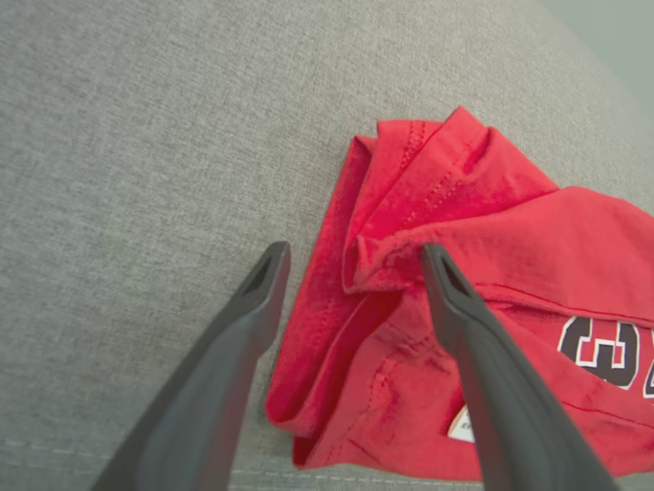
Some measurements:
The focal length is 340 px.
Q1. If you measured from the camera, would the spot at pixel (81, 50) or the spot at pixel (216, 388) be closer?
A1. spot at pixel (216, 388)

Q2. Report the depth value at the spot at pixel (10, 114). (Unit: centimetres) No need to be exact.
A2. 10

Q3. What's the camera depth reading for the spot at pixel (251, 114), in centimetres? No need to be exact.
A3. 12

